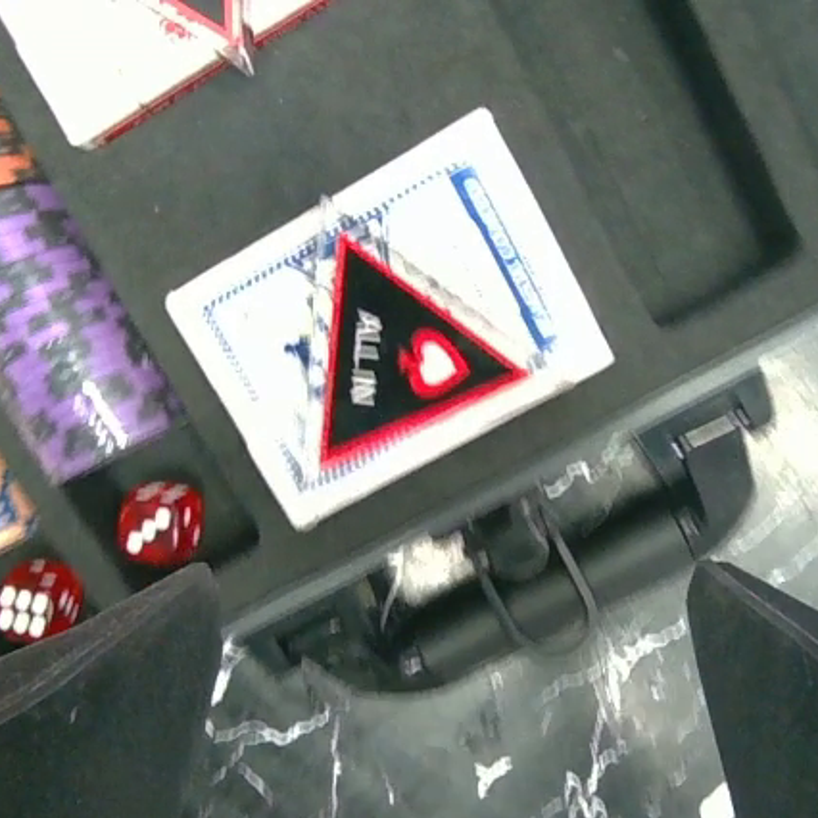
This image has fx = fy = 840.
the stray triangle at column 413, row 365 distance (gripper tips)	0.065 m
